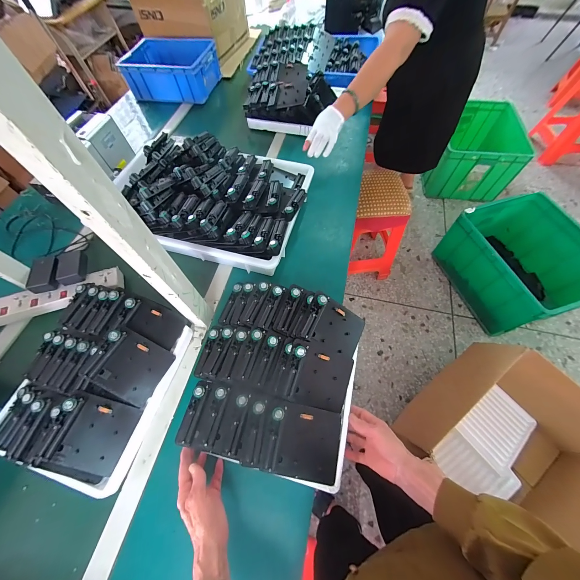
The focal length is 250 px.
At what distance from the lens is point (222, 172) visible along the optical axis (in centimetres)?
67.9

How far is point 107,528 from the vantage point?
16.79 inches

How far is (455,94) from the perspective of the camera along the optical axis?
1036 millimetres

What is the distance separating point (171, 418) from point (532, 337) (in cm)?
182.2

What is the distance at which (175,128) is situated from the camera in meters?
1.05

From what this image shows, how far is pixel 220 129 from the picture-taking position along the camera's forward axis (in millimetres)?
1268

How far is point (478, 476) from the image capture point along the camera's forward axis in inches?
41.49

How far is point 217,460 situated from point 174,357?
216 mm

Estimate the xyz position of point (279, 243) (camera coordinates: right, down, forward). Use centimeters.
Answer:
(-2.6, -10.9, 58.4)

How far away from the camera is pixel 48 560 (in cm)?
41.0

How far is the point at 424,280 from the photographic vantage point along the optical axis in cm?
154.3

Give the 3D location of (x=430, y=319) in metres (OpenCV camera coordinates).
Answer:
(0.813, 0.167, 1.428)

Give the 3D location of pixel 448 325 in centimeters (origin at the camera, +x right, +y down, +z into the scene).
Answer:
(90.0, 20.1, 140.4)

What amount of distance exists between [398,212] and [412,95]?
1.625 feet

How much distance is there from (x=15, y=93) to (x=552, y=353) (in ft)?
6.74

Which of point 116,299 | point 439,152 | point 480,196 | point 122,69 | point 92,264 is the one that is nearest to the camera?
point 116,299

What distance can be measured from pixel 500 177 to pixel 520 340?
1.12 m

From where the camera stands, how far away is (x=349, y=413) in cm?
47.3

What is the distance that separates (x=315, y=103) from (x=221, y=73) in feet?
2.10

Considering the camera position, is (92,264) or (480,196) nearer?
(92,264)

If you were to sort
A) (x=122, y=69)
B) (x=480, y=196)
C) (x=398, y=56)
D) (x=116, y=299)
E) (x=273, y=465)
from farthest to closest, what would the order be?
1. (x=480, y=196)
2. (x=122, y=69)
3. (x=398, y=56)
4. (x=116, y=299)
5. (x=273, y=465)

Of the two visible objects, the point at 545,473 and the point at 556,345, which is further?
the point at 556,345

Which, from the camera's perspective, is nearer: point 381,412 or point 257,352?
point 257,352
